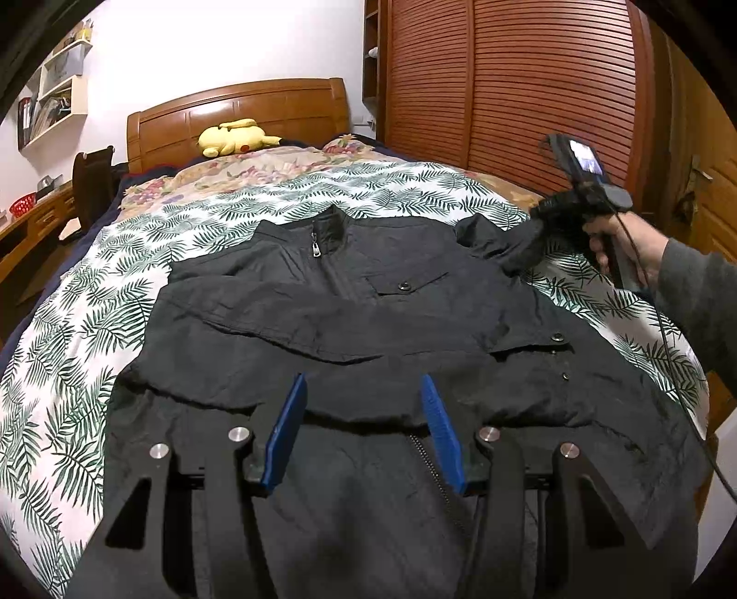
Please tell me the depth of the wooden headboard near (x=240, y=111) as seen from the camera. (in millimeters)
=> Looks like 1291 millimeters.
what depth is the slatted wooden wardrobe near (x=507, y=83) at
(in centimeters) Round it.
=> Depth: 67 centimeters.
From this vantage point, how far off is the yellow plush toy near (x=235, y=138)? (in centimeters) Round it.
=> Roughly 123 centimeters.
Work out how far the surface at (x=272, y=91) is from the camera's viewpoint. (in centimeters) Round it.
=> Looks like 133 centimeters.
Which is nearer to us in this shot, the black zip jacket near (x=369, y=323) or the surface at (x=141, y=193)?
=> The black zip jacket near (x=369, y=323) is the nearer one.
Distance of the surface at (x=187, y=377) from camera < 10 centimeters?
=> no
